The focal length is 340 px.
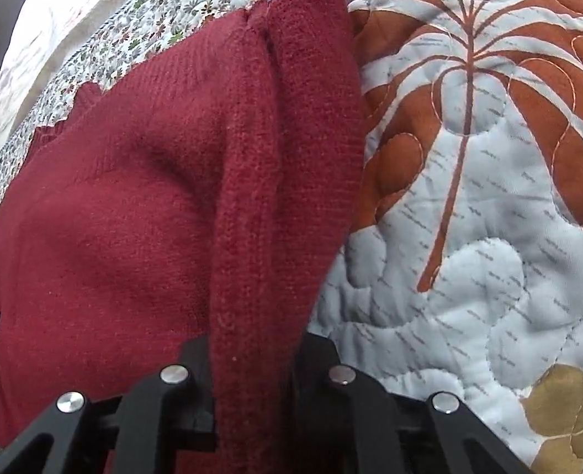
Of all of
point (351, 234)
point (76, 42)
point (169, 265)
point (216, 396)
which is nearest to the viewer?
point (216, 396)

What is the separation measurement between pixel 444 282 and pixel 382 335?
21mm

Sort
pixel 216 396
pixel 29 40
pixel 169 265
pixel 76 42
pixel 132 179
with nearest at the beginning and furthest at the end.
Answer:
pixel 216 396 → pixel 169 265 → pixel 132 179 → pixel 76 42 → pixel 29 40

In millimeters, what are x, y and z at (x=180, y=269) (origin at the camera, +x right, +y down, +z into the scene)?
(-41, 12, 119)

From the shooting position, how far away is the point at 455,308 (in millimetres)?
73

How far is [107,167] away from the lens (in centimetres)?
16.6

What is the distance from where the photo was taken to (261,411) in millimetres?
71

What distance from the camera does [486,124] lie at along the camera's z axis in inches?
2.76

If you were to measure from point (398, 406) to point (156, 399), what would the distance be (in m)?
0.06

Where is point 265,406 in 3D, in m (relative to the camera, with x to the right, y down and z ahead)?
(-0.005, 0.040, 0.072)

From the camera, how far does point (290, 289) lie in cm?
8.4

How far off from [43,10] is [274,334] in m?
1.00

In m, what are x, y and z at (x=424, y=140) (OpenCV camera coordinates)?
(0.035, -0.025, 0.081)

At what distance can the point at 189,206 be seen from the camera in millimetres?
126

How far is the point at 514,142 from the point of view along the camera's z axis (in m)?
0.07

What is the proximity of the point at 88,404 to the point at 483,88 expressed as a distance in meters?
0.12

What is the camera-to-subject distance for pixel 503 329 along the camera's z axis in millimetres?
66

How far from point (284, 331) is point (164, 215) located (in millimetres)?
76

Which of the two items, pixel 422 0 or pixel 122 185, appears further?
pixel 122 185

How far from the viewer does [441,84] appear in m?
0.08

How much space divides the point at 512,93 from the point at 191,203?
114 millimetres

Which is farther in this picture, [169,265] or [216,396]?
[169,265]

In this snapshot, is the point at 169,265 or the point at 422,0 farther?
the point at 169,265
